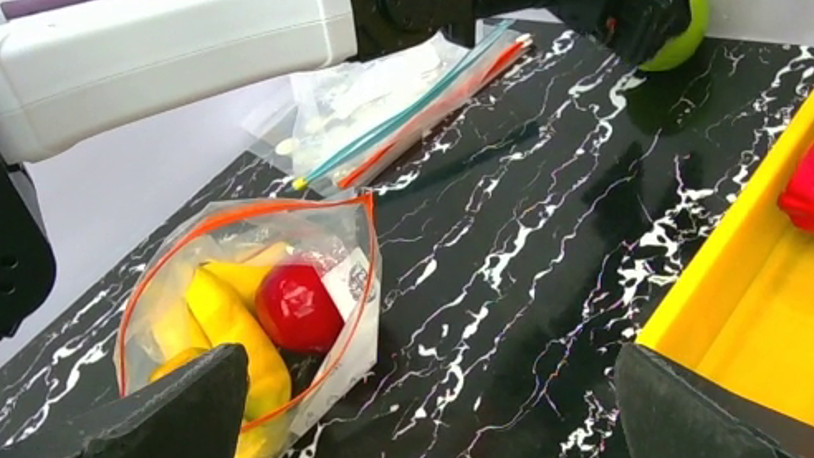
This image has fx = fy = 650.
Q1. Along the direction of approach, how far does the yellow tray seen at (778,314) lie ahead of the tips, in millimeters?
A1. 149 mm.

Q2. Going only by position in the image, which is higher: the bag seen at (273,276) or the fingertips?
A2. The bag seen at (273,276).

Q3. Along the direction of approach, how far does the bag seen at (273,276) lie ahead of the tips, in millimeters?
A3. 222 mm.

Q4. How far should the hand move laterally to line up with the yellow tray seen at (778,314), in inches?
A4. Right by 8.2 in.

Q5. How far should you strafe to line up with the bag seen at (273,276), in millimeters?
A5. Left by 115 mm.

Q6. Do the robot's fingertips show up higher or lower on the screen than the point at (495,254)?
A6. Lower.

